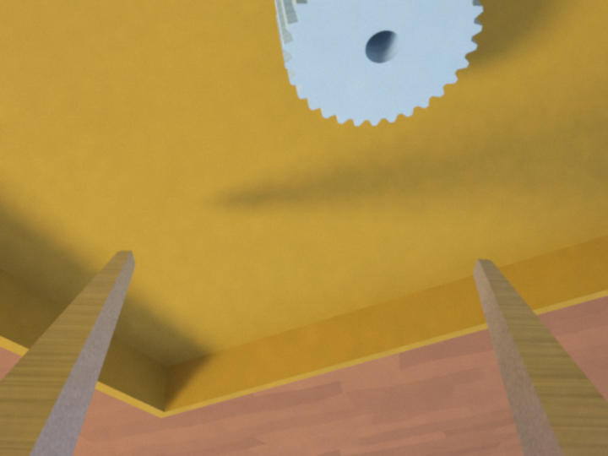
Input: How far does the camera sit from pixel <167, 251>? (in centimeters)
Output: 15.1 centimeters.
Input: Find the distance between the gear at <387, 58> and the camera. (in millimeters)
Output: 89 millimeters.
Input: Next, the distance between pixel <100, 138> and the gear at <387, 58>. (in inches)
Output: 2.7 inches.
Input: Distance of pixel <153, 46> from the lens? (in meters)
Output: 0.099 meters.
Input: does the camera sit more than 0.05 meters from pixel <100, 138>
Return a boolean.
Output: True
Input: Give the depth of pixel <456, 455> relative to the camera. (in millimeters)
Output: 431 millimeters.
